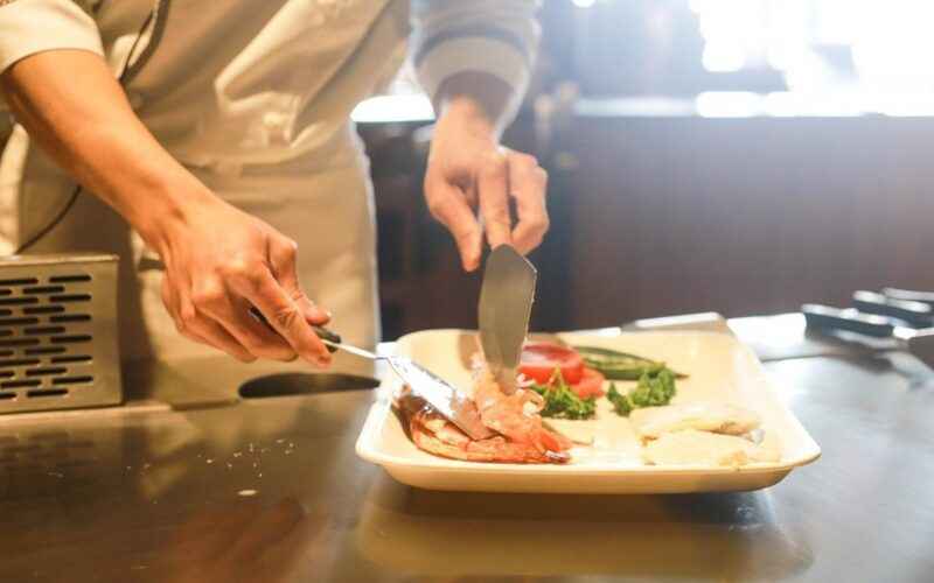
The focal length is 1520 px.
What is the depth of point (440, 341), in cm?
145.9
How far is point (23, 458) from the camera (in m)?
1.21
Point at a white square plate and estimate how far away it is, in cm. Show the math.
Location: (608, 432)
Edges: (360, 435), (794, 418)
Apparent span = sqrt((794 - 360)^2 + (435 - 418)^2) = 434 px
True span: about 33.4 cm
Distance from the camera = focal length * true span / apparent span = 1520 * 33.4 / 434 = 117.0 cm
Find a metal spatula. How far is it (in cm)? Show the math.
Location: (423, 387)
Edges: (315, 327), (495, 434)
Apparent span = sqrt((495 - 315)^2 + (434 - 327)^2) = 209 px
True span: about 16.4 cm
Distance from the camera = focal length * true span / apparent span = 1520 * 16.4 / 209 = 119.3 cm
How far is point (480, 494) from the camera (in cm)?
110.5
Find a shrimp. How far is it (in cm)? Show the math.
Location: (492, 415)
Edges: (403, 415), (569, 441)
Apparent span = sqrt((569 - 403)^2 + (441 - 415)^2) = 168 px
True span: about 12.5 cm
Distance from the camera = focal length * true span / apparent span = 1520 * 12.5 / 168 = 113.1 cm
